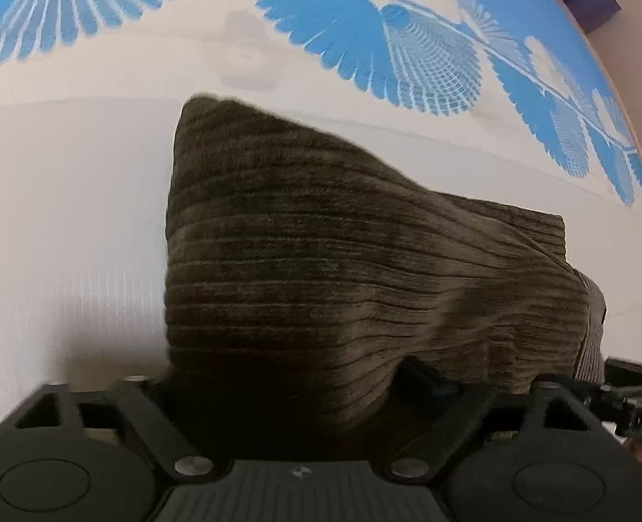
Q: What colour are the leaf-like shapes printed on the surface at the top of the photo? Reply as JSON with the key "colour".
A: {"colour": "blue"}
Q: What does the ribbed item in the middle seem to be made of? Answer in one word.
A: Corduroy
Q: Please identify which of the point at column 582, row 143 and the point at column 14, row 374 is nearest the camera.
A: The closer one is the point at column 14, row 374.
Q: The brown corduroy pants @ column 338, row 256 vs the point at column 122, row 130: is the first one nearer the camera? Reply YES or NO.
A: YES
Q: Give me the range from the camera to the white sheet @ column 42, row 216.
A: Estimated at 130mm.
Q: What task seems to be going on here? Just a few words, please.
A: Folding or handling a garment
